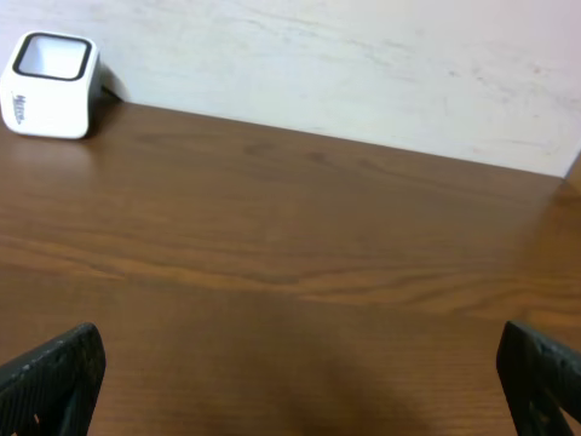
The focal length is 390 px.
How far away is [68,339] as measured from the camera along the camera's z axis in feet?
0.285

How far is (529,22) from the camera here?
0.528 m

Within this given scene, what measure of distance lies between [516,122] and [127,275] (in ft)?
1.972

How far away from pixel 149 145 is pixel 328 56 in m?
0.272

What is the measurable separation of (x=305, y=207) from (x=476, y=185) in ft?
0.949

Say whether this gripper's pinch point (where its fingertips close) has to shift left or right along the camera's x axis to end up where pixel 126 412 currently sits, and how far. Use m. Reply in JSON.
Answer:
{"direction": "left", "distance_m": 0.097}

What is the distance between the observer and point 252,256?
14.16 inches

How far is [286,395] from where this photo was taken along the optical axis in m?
0.258

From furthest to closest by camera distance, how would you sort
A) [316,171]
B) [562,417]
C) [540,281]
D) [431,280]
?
[316,171] > [540,281] > [431,280] > [562,417]

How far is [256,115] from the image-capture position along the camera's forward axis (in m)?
0.593

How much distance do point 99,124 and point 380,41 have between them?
0.392 meters

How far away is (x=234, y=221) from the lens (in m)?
0.397

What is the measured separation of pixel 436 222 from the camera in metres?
0.468

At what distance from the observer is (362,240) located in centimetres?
41.0

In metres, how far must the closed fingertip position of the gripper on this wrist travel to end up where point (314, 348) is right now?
0.207

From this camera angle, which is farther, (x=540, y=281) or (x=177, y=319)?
(x=540, y=281)

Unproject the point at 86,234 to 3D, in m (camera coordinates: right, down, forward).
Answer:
(-0.178, 0.014, 0.343)

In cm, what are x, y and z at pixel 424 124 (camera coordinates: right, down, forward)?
(20.9, -14.6, 60.8)

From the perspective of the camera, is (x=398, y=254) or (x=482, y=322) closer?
(x=482, y=322)

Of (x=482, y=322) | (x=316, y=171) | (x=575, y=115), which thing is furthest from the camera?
(x=575, y=115)

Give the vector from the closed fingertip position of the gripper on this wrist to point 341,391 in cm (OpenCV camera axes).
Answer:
(3.4, 8.4, 17.2)

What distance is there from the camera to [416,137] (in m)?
0.620

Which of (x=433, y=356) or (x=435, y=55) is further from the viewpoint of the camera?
(x=435, y=55)

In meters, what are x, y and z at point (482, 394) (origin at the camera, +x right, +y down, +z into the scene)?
(0.142, 0.130, 0.286)

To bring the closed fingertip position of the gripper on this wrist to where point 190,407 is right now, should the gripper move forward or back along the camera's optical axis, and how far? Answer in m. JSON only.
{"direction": "forward", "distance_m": 0.145}

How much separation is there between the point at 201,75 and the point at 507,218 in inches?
18.17

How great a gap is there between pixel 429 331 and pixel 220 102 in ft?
1.399
